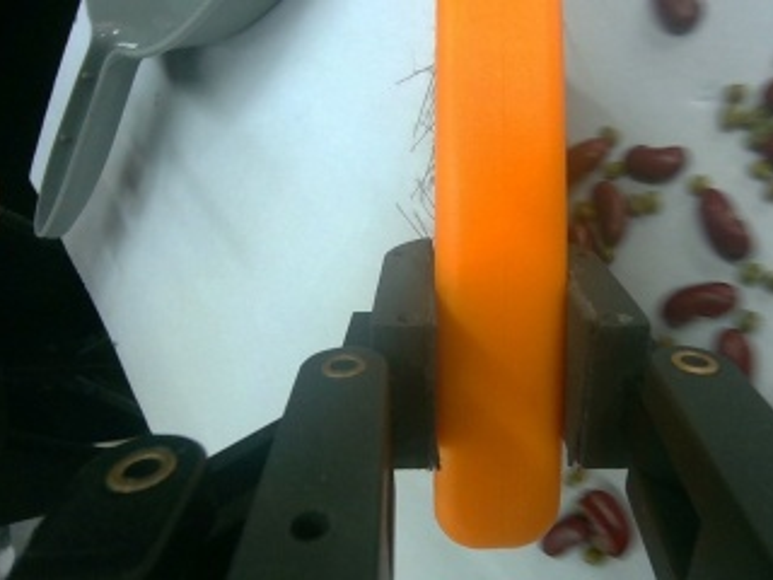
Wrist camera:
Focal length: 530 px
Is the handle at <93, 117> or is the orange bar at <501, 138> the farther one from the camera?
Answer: handle
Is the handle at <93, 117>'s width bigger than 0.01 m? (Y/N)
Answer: Y
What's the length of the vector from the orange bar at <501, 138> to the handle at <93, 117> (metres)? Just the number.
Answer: 0.25
